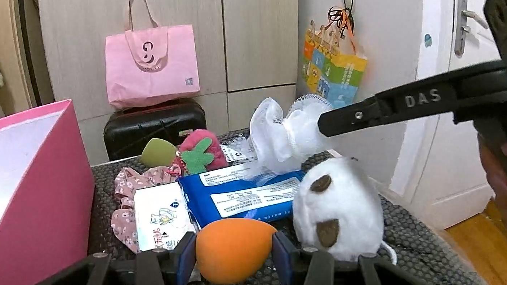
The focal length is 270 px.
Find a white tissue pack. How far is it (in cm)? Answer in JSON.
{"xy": [162, 219], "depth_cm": 21.3}
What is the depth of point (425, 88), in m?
0.096
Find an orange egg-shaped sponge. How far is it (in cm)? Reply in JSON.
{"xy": [234, 250], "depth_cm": 13.2}
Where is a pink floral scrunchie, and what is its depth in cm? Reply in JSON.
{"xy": [128, 205], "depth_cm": 23.7}
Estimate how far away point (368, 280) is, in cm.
7.3
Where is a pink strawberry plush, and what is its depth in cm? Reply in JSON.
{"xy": [200, 153], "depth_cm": 27.7}
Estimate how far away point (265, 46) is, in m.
1.045
